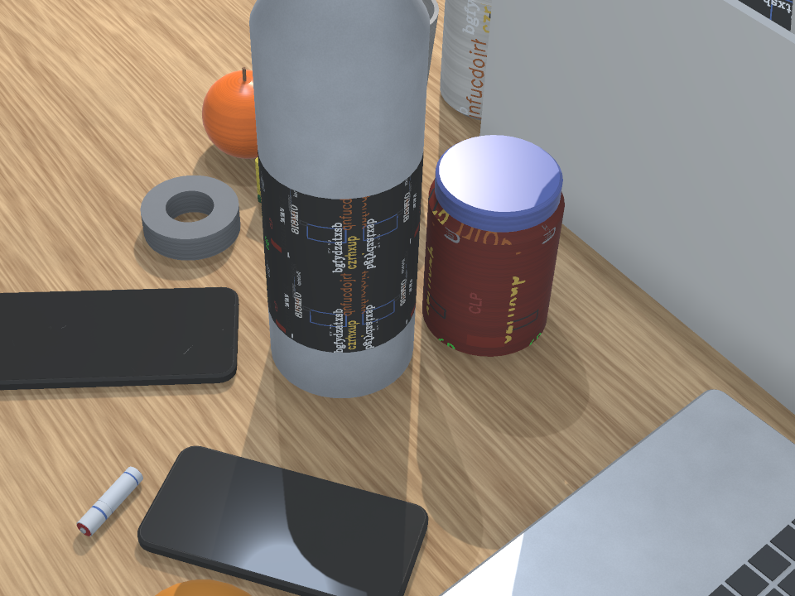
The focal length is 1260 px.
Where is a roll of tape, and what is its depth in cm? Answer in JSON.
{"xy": [191, 233], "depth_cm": 81.9}
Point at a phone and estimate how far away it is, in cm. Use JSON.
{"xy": [282, 527], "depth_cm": 67.2}
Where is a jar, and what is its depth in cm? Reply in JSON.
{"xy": [491, 244], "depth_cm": 70.2}
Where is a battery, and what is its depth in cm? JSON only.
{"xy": [109, 501], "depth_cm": 67.9}
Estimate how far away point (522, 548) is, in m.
0.662
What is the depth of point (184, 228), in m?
0.822
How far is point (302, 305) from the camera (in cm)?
69.9
